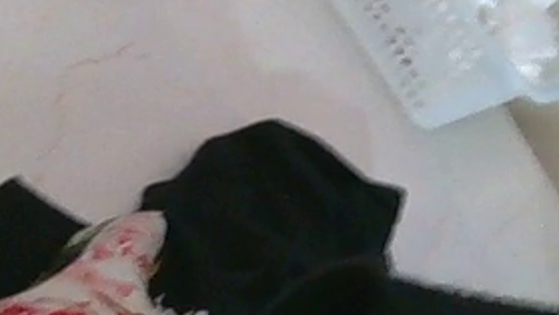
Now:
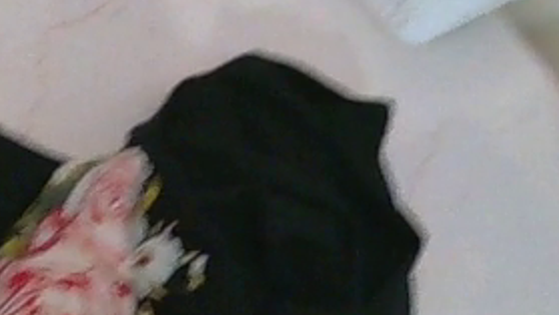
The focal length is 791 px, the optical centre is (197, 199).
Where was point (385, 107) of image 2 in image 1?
[398, 195]
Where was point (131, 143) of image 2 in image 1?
[145, 204]
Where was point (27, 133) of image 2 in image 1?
[38, 181]
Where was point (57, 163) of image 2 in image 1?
[77, 229]
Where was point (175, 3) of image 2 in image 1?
[198, 53]
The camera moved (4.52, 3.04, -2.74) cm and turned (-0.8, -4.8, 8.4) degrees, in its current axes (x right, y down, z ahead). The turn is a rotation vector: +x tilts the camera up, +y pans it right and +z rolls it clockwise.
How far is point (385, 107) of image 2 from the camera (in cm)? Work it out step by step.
Match in image 1: (398, 195)
Lens distortion: small
Corrected for the turn = (398, 195) rotated by (0.8, 4.8, -8.4) degrees = (466, 149)
Disparity in x = 466 - 385 = 81 px
Pixels from centre = 466 - 197 = 269 px
Depth = (focal length * move right - pixels from centre * move ahead) / disparity = (791 * 4.52 - 269 * (-2.74)) / 81 = (3575.32 - (-737.06)) / 81 = 4312.38 / 81 = 53.2 cm
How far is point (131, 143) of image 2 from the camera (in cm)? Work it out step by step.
Match in image 1: (145, 204)
Lens distortion: small
Corrected for the turn = (145, 204) rotated by (0.8, 4.8, -8.4) degrees = (212, 196)
Disparity in x = 212 - 131 = 81 px
Pixels from centre = 212 - 197 = 15 px
Depth = (focal length * move right - pixels from centre * move ahead) / disparity = (791 * 4.52 - 15 * (-2.74)) / 81 = (3575.32 - (-41.1)) / 81 = 3616.42 / 81 = 44.6 cm
